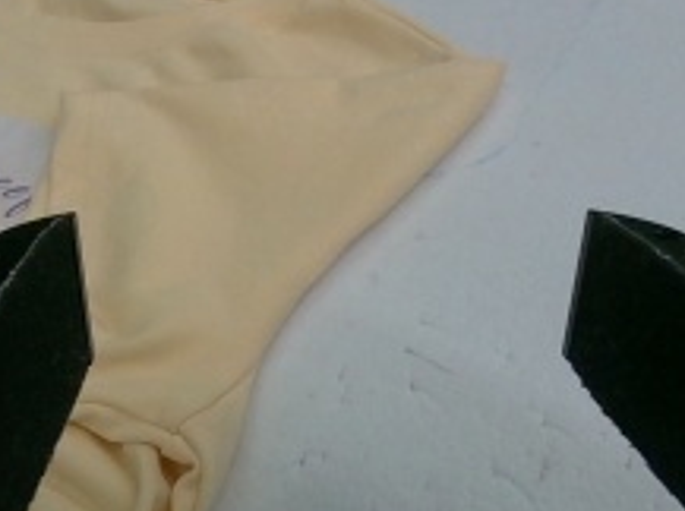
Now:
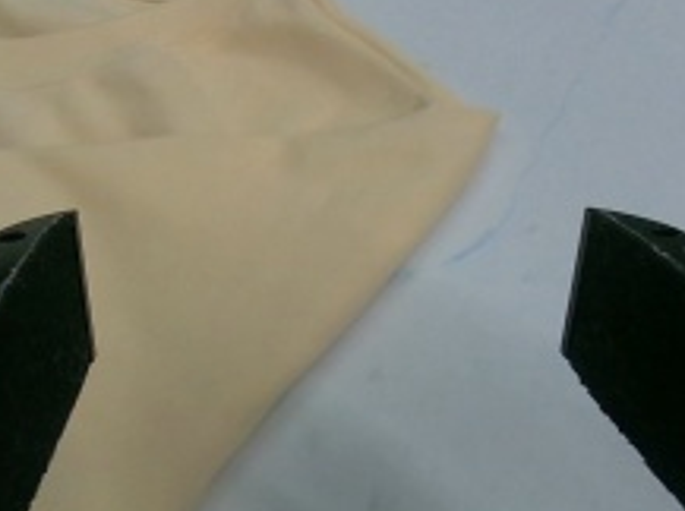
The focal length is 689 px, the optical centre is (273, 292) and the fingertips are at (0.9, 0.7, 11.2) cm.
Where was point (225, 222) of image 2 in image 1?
[297, 132]
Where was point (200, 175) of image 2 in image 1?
[275, 102]
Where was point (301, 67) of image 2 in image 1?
[349, 36]
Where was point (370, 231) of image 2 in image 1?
[411, 138]
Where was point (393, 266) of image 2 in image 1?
[428, 165]
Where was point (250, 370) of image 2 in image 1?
[324, 225]
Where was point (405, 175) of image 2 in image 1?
[436, 101]
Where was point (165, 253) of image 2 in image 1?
[250, 153]
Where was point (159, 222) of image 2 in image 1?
[243, 133]
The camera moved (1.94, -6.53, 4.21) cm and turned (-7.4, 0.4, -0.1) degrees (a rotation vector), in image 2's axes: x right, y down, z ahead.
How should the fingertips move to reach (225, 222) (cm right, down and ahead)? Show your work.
Same point in image 1: (297, 132)
Lens distortion: small
Corrected for the turn = (297, 132) rotated by (7.4, -0.4, 0.1) degrees = (293, 35)
Parallax in y = 35 − 222 = -187 px
Pixels from centre = 35 − 292 = -257 px
Depth = (focal length × move down − pixels from centre × move ahead) / parallax = (689 × (-6.53) − (-257) × 4.21) / (-187) = (-4499.17 − (-1081.97)) / (-187) = -3417.2 / (-187) = 18.3 cm
Right of the camera = (x − centre x) × depth / focal length = (225 − 273) × 18.3 / 689 = -1.3 cm
Down from the camera = (y − centre y) × depth / focal length = (222 − 292) × 18.3 / 689 = -1.9 cm
From the fingertips = (right, down, depth) − fingertips = (-1.3, -1.9, 18.3) − (0.9, 0.7, 11.2) = (-2.2, -2.6, 7.1) cm
Between the fingers? no
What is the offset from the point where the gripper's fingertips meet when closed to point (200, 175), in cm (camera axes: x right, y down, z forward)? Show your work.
Same point in image 1: (275, 102)
Lens distortion: small
Corrected for the turn = (275, 102) rotated by (7.4, -0.4, 0.1) degrees = (271, 2)
Parallax in y = 2 − 175 = -173 px
Pixels from centre = 2 − 292 = -290 px
Depth = (focal length × move down − pixels from centre × move ahead) / parallax = (689 × (-6.53) − (-290) × 4.21) / (-173) = (-4499.17 − (-1220.9)) / (-173) = -3278.27 / (-173) = 18.9 cm
Right of the camera = (x − centre x) × depth / focal length = (200 − 273) × 18.9 / 689 = -2.0 cm
Down from the camera = (y − centre y) × depth / focal length = (175 − 292) × 18.9 / 689 = -3.2 cm
From the fingertips = (right, down, depth) − fingertips = (-2.0, -3.2, 18.9) − (0.9, 0.7, 11.2) = (-2.9, -3.9, 7.7) cm
Between the fingers? no
